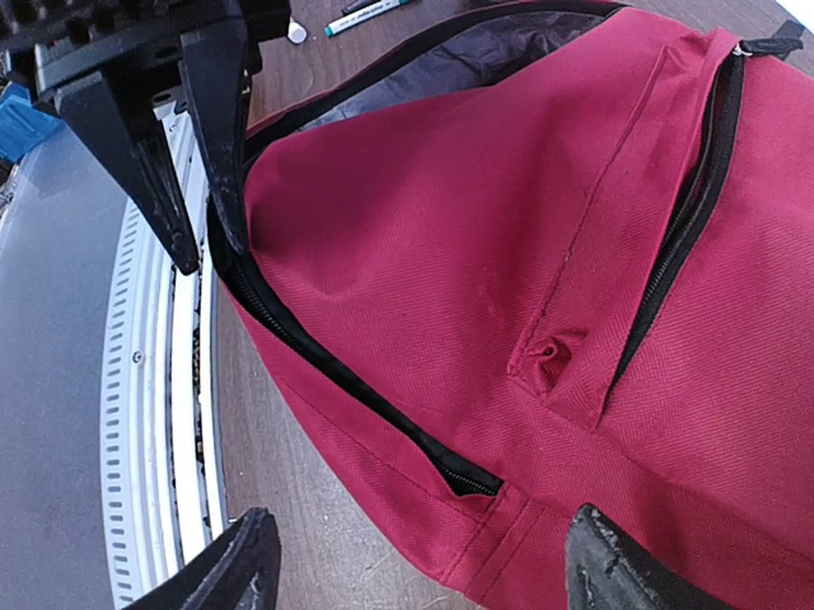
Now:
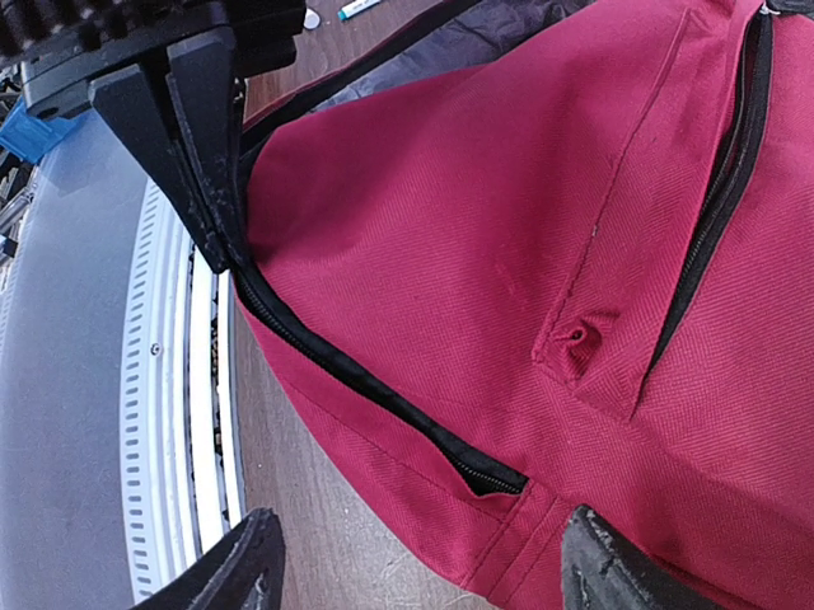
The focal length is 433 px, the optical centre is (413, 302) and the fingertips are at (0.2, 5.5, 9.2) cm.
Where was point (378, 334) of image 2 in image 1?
[368, 346]
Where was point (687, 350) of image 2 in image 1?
[648, 366]
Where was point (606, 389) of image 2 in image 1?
[574, 400]
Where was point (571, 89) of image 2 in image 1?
[552, 122]
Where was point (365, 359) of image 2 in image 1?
[357, 366]
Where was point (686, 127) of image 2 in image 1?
[656, 161]
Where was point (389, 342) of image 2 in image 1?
[378, 354]
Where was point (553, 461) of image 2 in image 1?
[526, 466]
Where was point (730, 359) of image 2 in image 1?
[688, 374]
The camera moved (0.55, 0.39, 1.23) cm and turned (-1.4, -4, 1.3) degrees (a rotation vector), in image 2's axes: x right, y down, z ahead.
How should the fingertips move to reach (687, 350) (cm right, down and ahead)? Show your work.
Same point in image 1: (648, 366)
Lens distortion: too large to triangulate
Estimated depth ≈ 10.7 cm
Right of the camera ≈ 7.9 cm
Down from the camera ≈ 1.4 cm
From the fingertips = (right, down, depth) − fingertips = (7.9, 1.4, 10.7) − (0.2, 5.5, 9.2) = (7.7, -4.1, 1.5) cm
Between the fingers? no
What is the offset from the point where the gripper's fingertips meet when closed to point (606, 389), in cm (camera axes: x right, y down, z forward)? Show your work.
Same point in image 1: (574, 400)
Lens distortion: too large to triangulate
Estimated depth ≈ 11.0 cm
Right of the camera ≈ 5.3 cm
Down from the camera ≈ 2.4 cm
From the fingertips = (right, down, depth) − fingertips = (5.3, 2.4, 11.0) − (0.2, 5.5, 9.2) = (5.1, -3.1, 1.8) cm
Between the fingers? no
